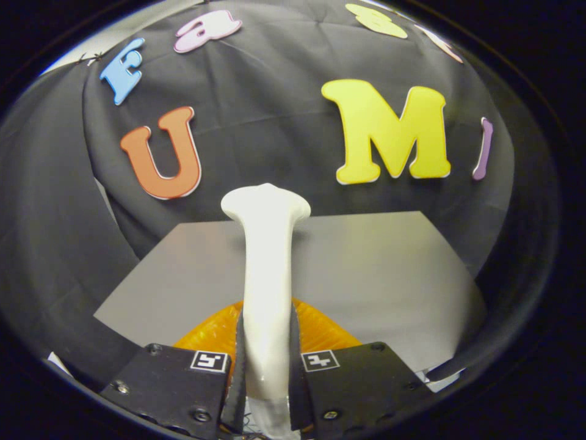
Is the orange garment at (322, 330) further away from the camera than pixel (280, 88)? nope
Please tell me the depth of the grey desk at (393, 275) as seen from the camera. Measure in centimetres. Looking through the camera, the grey desk at (393, 275) is about 19.7 cm away.
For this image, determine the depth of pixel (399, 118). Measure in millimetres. The camera sees pixel (399, 118) at a depth of 375 mm.
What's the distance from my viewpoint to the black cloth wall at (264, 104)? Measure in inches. In this image, the depth of the black cloth wall at (264, 104) is roughly 15.3 in.
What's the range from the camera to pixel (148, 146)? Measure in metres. Pixel (148, 146) has a depth from the camera of 0.418 m.
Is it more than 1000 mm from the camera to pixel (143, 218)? nope
